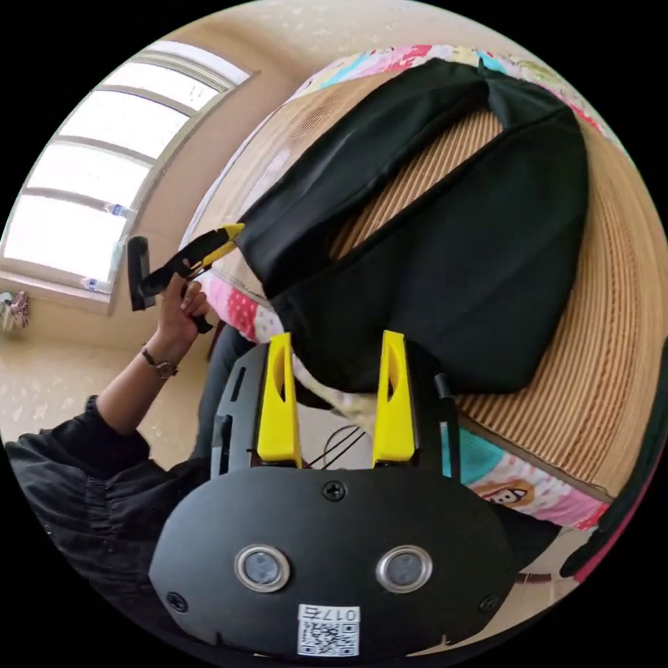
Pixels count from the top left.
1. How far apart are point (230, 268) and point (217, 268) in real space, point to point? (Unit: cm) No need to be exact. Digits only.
4
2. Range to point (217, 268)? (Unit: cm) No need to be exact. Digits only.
27
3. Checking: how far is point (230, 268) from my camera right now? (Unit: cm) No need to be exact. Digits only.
25
